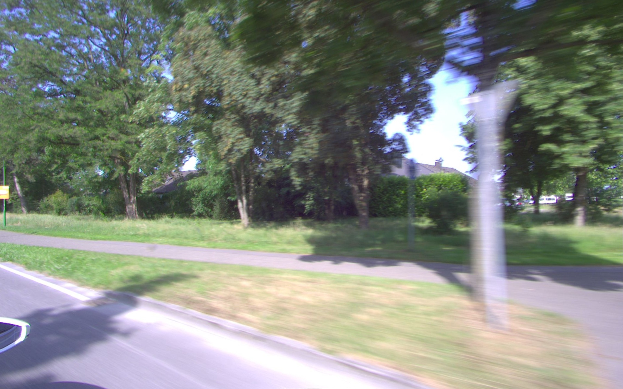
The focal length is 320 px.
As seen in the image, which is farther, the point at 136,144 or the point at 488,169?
the point at 136,144

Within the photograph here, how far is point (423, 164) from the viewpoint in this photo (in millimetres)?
50194

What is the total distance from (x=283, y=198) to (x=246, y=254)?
15975mm

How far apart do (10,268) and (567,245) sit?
14.7 meters

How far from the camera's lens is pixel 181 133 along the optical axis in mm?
14929

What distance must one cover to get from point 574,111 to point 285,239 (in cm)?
974

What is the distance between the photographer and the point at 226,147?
11024 mm

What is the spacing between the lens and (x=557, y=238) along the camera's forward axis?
9.30 meters

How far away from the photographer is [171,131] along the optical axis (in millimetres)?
14433

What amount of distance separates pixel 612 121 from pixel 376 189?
1546 centimetres

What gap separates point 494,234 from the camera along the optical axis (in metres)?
3.35

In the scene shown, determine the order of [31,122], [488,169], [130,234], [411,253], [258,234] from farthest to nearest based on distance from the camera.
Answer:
1. [31,122]
2. [130,234]
3. [258,234]
4. [411,253]
5. [488,169]

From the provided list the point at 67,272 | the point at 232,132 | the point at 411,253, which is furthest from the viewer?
the point at 232,132

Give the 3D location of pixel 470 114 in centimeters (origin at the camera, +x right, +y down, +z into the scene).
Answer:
(181, -94, 362)

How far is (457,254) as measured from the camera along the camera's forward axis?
8452 mm

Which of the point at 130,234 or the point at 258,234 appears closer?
the point at 258,234

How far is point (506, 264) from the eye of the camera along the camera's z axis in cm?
753

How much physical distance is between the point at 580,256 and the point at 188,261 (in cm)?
999

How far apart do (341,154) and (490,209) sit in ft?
16.7

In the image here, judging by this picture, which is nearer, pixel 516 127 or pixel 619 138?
pixel 619 138

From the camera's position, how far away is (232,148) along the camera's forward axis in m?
11.3

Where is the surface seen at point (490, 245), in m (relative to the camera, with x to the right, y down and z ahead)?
(2.24, 0.55, 4.01)

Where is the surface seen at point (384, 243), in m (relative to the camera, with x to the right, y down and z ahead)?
(2.42, 1.39, 10.59)
